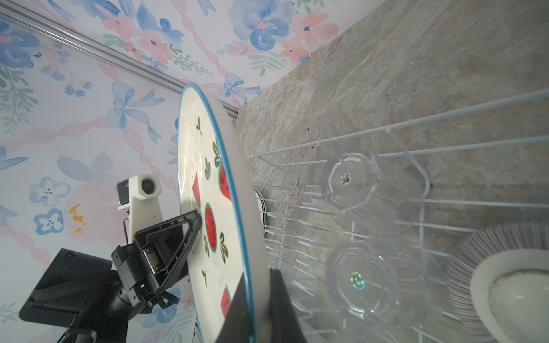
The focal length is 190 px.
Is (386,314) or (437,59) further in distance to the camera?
(437,59)

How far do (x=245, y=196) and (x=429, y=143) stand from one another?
0.929ft

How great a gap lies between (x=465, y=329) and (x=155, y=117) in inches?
31.89

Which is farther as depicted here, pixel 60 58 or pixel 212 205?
pixel 60 58

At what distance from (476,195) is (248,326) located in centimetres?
26.9

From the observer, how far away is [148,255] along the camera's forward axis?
0.211 metres

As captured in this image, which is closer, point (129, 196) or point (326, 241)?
point (129, 196)

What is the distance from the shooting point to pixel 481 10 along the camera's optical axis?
231 millimetres

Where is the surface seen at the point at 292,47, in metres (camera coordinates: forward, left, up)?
(0.472, -0.080, 0.286)

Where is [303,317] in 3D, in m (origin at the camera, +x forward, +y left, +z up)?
(0.335, -0.076, -0.238)

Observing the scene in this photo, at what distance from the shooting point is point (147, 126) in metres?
0.658

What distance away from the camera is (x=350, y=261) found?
0.183m

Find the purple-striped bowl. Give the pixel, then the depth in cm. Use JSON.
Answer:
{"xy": [475, 252], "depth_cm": 15.0}

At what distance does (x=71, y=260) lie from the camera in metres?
0.227

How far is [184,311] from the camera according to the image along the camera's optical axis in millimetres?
677

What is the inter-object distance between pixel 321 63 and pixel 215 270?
0.456 meters

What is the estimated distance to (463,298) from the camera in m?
0.149

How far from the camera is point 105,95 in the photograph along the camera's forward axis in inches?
23.57
